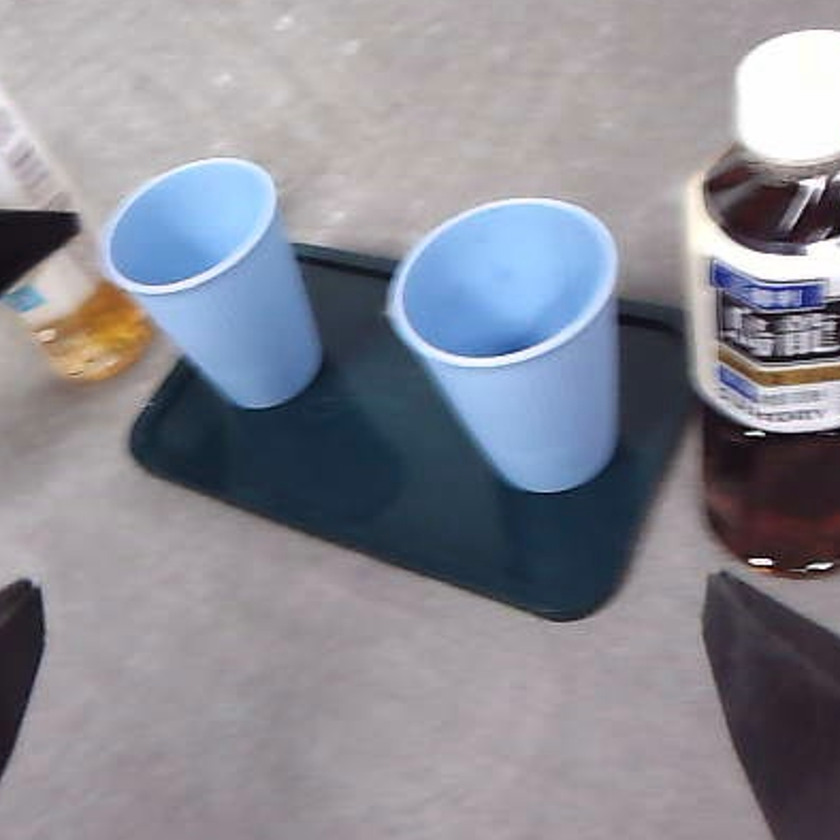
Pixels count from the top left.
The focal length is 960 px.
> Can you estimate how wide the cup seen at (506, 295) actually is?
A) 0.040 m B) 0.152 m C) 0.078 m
C) 0.078 m
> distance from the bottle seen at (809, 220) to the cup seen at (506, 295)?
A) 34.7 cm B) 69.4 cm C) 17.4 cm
C) 17.4 cm
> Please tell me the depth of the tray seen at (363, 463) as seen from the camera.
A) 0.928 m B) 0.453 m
B) 0.453 m
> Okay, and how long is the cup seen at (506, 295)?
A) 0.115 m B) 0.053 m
A) 0.115 m
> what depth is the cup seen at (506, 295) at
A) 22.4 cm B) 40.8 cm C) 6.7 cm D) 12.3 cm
B) 40.8 cm
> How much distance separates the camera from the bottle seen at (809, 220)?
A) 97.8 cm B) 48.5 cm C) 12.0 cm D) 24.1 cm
D) 24.1 cm
